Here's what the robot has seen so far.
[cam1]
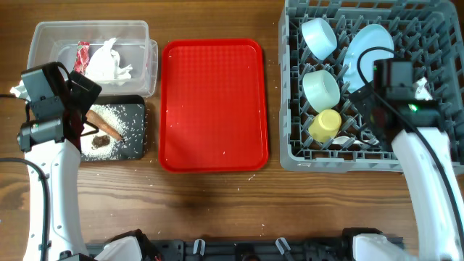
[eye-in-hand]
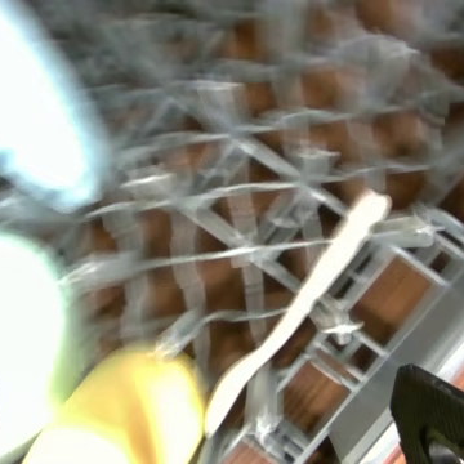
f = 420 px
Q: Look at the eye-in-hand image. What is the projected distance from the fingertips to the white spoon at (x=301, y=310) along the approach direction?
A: 14.4 cm.
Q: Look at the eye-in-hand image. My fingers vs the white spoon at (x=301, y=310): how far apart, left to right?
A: Right 6.6 cm.
